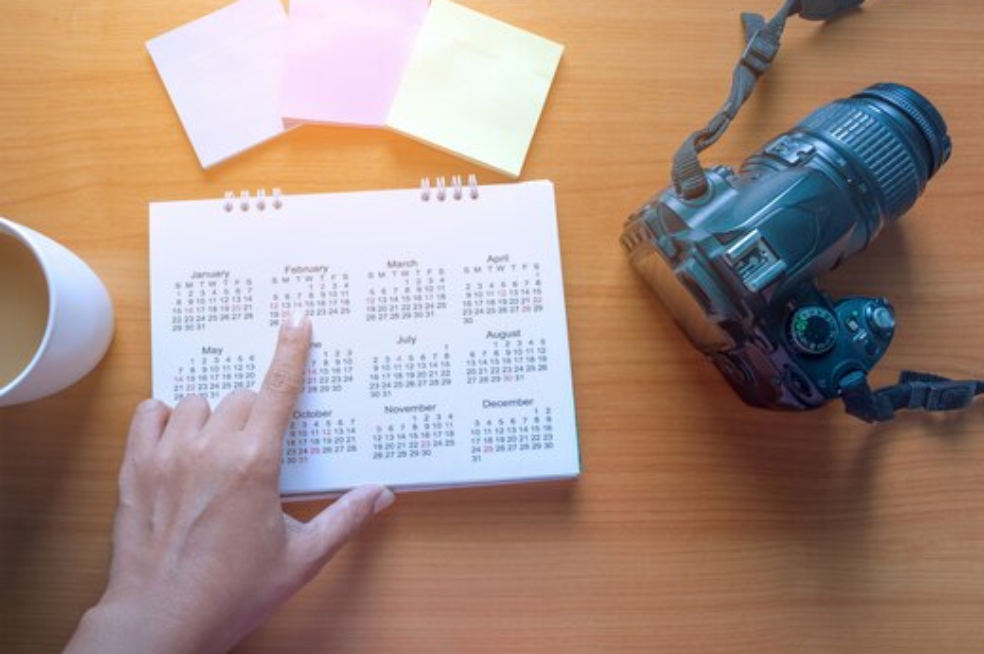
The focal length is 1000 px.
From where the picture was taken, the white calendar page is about 51.5 cm away.
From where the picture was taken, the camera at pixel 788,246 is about 45.5 cm away.
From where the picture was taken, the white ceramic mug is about 44.9 cm away.
